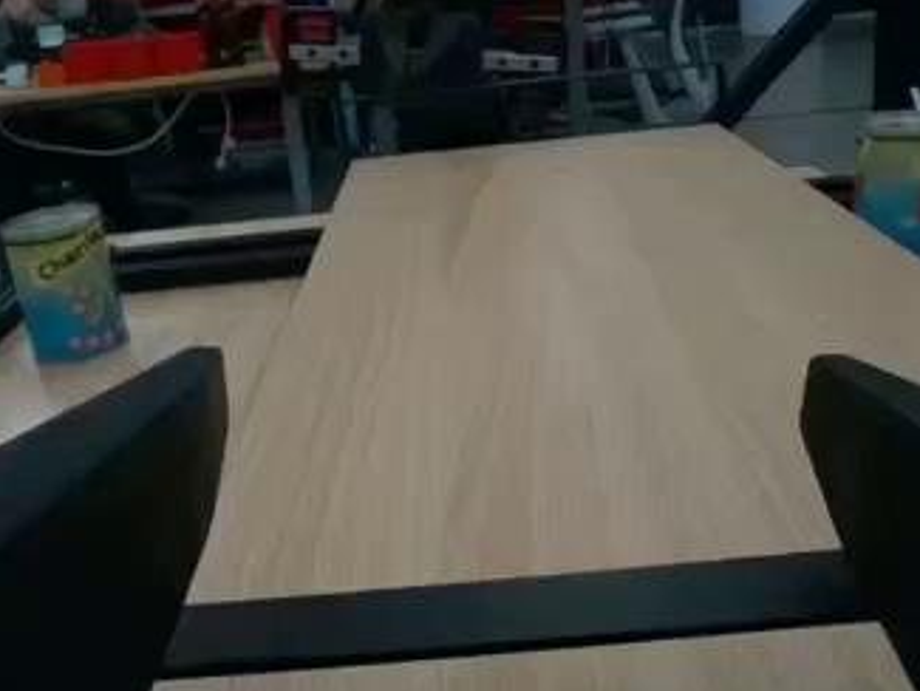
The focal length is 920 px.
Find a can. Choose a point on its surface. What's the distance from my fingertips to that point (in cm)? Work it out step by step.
Where the fingertips would meet: pixel (538, 404), depth: about 11.0 cm
Can: pixel (60, 264), depth: about 63.2 cm
Ahead = object depth - fingertip depth = 63.2 - 11.0 = 52.2 cm
Right of the fingertips: about -28.2 cm
Down from the fingertips: about -0.5 cm
Straight-line distance = sqrt(ahead^2 + right^2 + down^2) = sqrt(52.2^2 + (-28.2)^2 + (-0.5)^2) = 59.3 cm
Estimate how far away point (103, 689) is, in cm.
7.5
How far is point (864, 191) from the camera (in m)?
0.690
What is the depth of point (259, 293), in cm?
75.9
